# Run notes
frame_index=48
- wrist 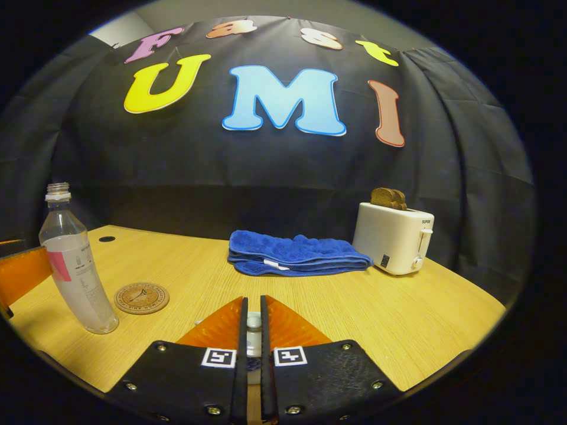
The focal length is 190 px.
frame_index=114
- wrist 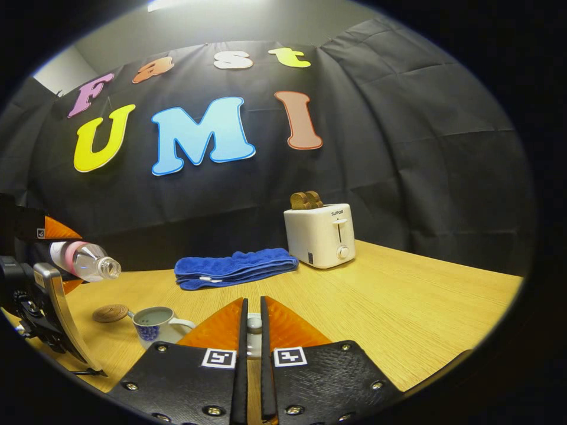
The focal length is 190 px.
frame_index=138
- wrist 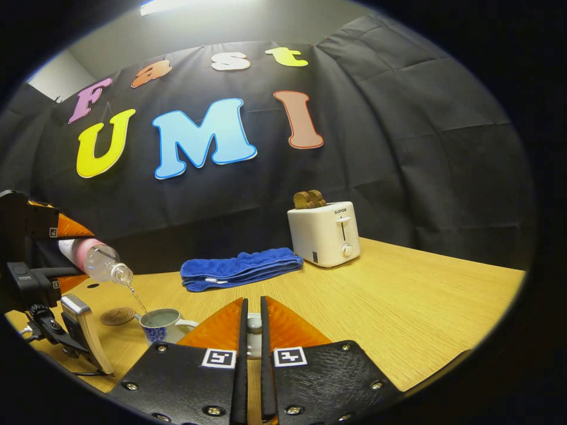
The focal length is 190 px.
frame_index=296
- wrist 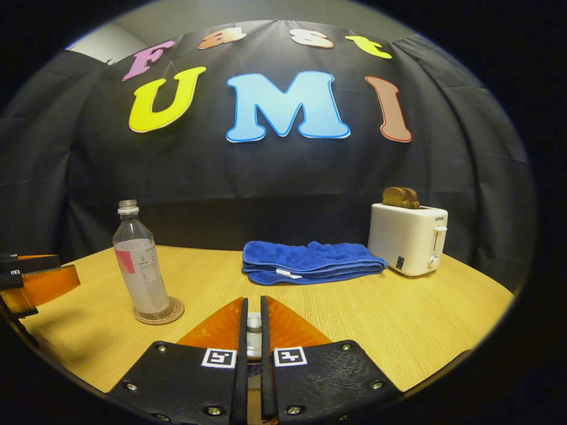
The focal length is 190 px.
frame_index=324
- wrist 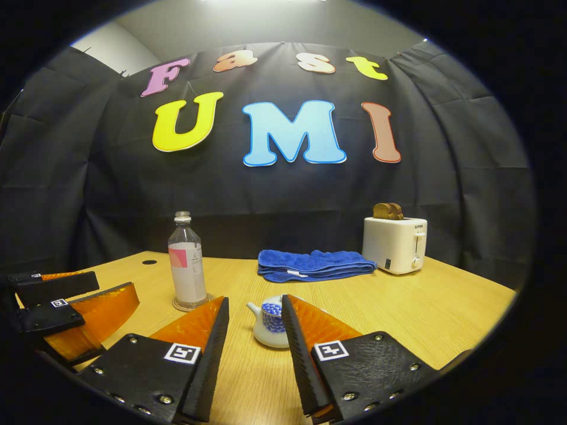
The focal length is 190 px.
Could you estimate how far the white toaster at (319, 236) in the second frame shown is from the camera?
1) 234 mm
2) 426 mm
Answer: 2
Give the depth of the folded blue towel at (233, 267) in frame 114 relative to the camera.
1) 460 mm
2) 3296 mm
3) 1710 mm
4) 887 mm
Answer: 1
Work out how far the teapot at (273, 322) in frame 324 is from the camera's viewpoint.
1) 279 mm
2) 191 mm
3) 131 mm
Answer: 2
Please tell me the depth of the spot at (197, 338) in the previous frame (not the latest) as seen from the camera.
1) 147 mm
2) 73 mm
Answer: 2
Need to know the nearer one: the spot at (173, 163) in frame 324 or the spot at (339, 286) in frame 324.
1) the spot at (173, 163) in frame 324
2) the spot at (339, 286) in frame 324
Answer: 2
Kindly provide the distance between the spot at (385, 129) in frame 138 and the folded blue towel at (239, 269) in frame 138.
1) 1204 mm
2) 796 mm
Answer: 2
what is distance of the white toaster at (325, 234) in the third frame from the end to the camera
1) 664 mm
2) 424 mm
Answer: 2
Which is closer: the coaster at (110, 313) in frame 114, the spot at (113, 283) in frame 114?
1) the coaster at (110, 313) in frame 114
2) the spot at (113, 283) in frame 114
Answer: 1
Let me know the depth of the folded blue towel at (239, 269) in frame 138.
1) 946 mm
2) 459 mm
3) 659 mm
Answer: 2
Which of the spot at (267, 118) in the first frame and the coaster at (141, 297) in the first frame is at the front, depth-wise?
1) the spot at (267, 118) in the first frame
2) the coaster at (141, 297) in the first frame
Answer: 2
